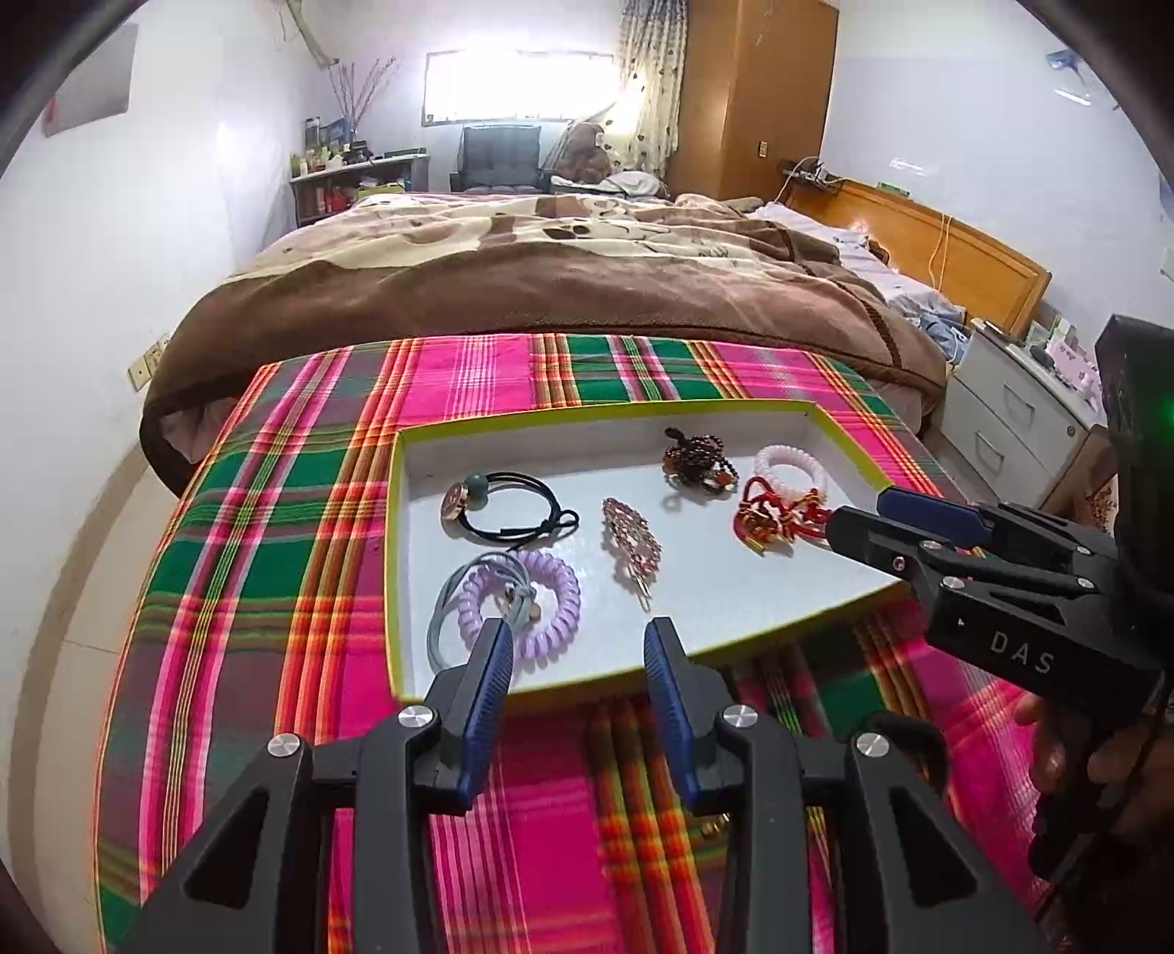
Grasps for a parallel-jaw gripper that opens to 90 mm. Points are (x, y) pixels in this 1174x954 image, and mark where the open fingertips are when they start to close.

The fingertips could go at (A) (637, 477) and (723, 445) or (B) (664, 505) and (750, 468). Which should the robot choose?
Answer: A

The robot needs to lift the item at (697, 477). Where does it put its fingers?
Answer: [[635, 457], [752, 480]]

